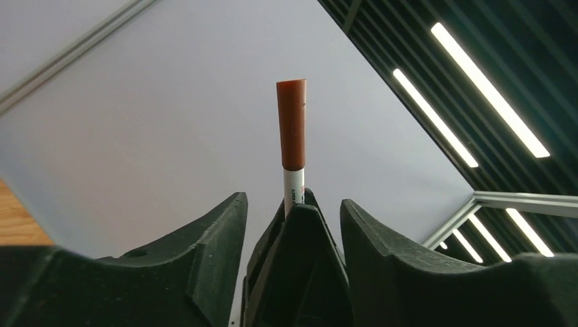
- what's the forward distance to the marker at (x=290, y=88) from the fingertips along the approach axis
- 0.6in in the pointing direction.
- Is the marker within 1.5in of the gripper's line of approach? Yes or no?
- no
